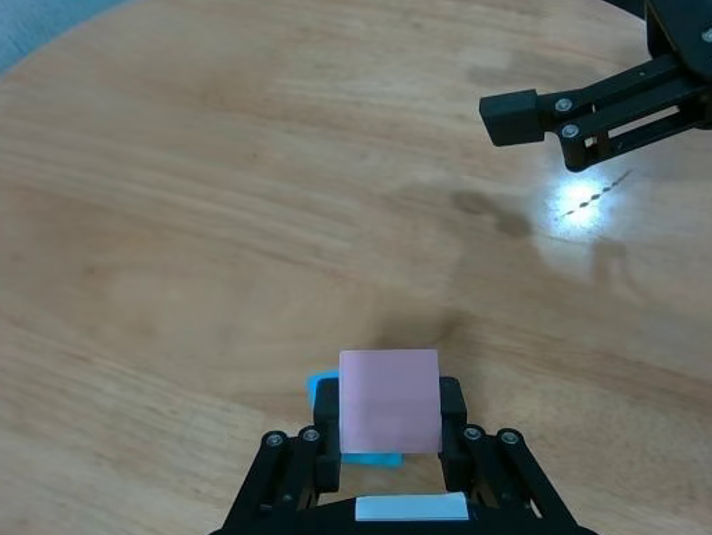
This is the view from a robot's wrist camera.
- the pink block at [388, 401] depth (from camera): 6.4 inches
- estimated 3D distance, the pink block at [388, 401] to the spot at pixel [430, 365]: 0.7 inches
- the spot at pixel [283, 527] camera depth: 4.1 inches
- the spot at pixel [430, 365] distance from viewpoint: 6.6 inches
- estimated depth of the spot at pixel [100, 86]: 13.3 inches
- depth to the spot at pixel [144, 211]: 12.0 inches
